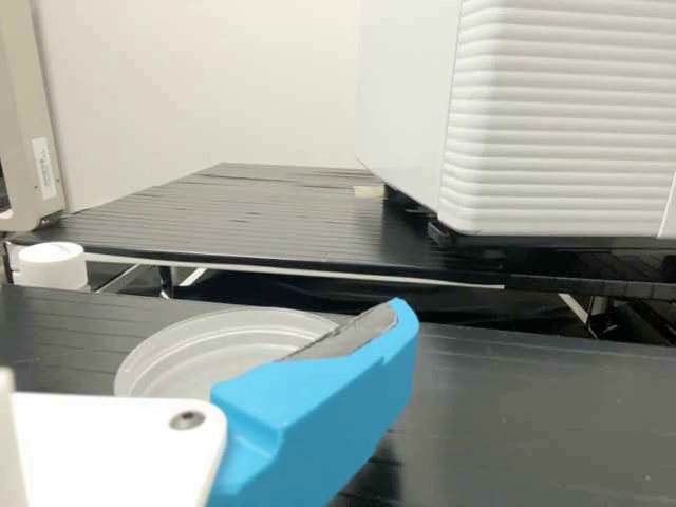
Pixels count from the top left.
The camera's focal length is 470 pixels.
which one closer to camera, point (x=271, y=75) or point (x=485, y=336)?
Point (x=485, y=336).

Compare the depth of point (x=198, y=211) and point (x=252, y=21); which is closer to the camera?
Point (x=198, y=211).

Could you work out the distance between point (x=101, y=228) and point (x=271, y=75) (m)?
About 0.586 m.

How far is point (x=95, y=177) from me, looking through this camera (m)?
About 1.018 m.

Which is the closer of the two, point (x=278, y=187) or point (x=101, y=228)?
Point (x=101, y=228).

